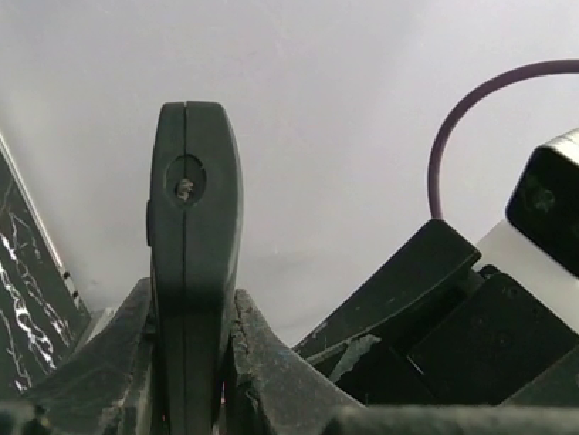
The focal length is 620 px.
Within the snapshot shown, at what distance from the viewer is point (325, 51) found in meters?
0.71

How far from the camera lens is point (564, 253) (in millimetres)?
243

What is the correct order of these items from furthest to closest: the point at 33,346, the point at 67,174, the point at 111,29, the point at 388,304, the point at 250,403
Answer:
the point at 67,174 → the point at 111,29 → the point at 33,346 → the point at 388,304 → the point at 250,403

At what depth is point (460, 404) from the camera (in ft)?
0.75

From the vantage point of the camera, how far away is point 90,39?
70.6cm

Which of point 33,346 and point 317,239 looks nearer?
point 33,346

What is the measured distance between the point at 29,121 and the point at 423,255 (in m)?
0.64

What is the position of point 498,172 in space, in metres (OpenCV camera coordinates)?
(0.246, -0.053, 0.771)

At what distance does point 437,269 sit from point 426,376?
0.04 meters

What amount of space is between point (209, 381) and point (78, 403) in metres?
0.03

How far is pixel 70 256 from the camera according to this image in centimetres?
80.1

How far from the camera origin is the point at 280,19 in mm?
701

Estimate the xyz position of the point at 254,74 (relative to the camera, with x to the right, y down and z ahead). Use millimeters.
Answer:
(-42, -167, 722)

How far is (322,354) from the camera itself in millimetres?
211

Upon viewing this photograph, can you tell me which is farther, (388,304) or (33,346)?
(33,346)

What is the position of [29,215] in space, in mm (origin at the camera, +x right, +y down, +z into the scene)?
(-311, -3, 700)

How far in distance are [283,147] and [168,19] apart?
0.664ft

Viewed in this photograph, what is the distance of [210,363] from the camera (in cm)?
9.7

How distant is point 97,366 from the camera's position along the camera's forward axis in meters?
0.09

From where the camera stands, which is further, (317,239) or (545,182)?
(317,239)

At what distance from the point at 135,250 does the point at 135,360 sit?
73.2cm

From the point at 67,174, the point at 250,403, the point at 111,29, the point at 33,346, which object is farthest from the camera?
the point at 67,174
